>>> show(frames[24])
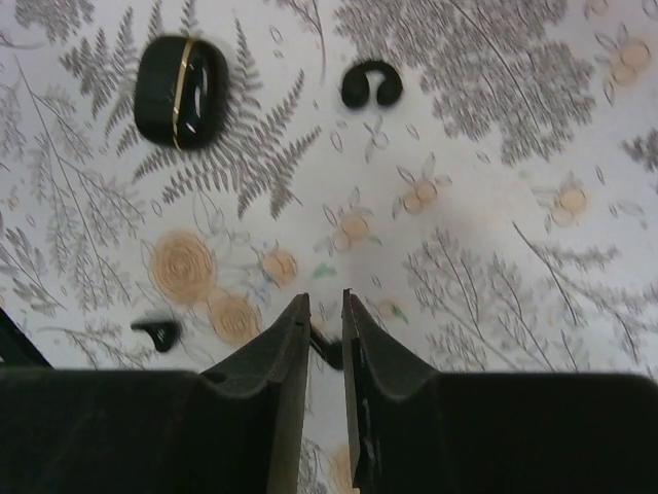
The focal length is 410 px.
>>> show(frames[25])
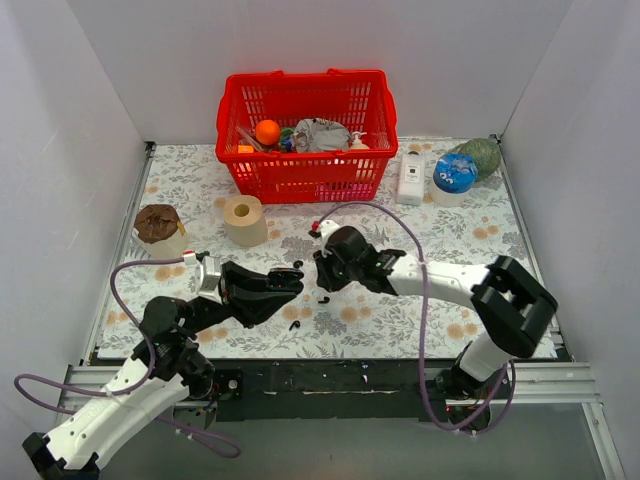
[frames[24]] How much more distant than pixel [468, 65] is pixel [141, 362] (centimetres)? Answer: 6.0
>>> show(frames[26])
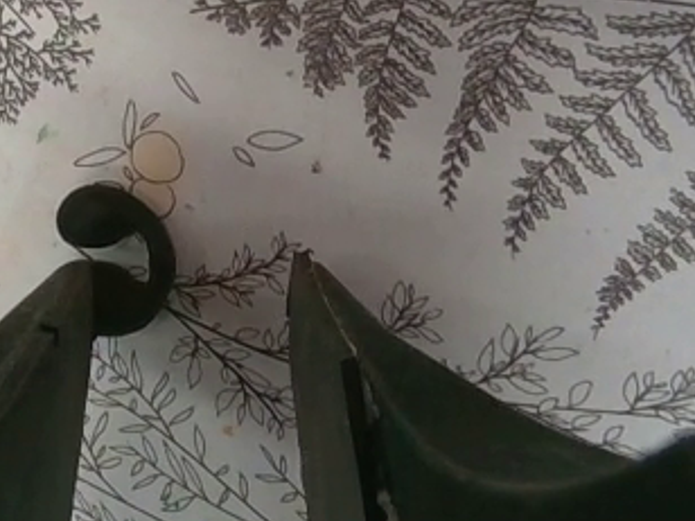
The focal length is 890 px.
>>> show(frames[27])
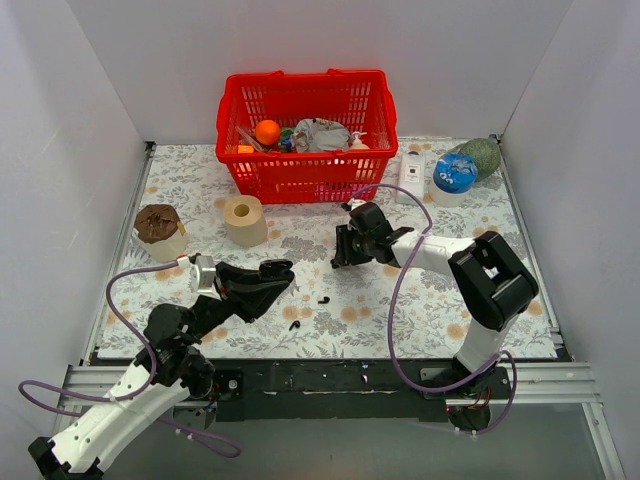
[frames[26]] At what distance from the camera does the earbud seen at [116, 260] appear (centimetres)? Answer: 16.3
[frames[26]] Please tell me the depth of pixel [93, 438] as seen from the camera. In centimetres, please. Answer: 17.6
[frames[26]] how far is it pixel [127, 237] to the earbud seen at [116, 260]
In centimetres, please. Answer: 0.5
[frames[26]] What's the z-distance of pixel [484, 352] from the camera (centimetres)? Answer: 15.6
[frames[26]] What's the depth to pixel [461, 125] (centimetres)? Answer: 14.4
